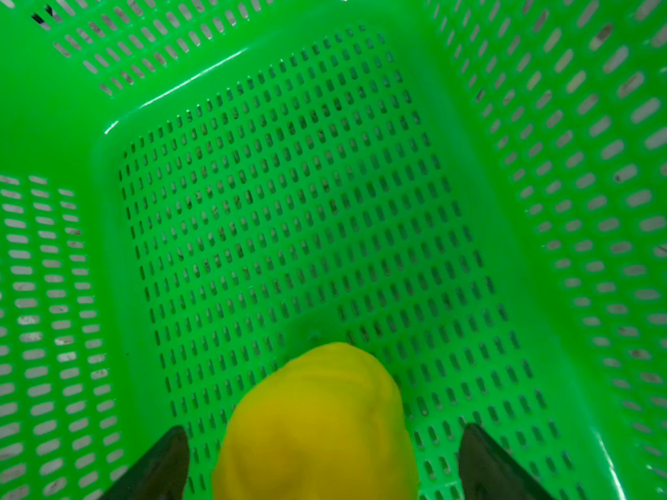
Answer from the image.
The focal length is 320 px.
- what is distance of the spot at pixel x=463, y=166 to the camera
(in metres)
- 0.146 metres
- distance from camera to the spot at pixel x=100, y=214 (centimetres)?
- 17.9 centimetres
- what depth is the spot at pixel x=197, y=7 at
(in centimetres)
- 15.6 centimetres
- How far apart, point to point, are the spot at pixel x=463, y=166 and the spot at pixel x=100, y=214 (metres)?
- 0.194 metres
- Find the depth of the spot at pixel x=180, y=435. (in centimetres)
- 8.6 centimetres
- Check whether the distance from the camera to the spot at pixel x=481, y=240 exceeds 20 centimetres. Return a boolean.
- false
